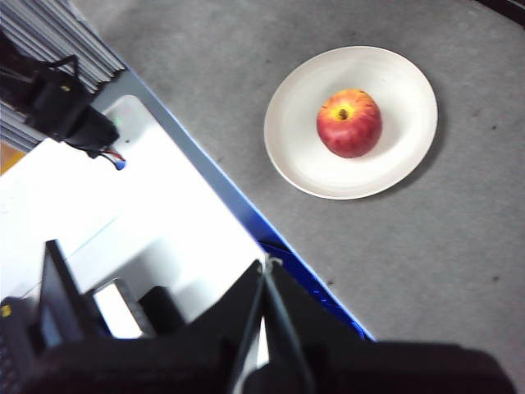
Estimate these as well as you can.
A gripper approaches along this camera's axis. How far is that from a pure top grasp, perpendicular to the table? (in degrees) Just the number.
25
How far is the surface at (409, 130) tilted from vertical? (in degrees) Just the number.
69
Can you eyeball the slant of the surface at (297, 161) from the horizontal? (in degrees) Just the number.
14
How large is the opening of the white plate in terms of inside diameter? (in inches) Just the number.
7.3
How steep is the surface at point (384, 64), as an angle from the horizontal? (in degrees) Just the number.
30
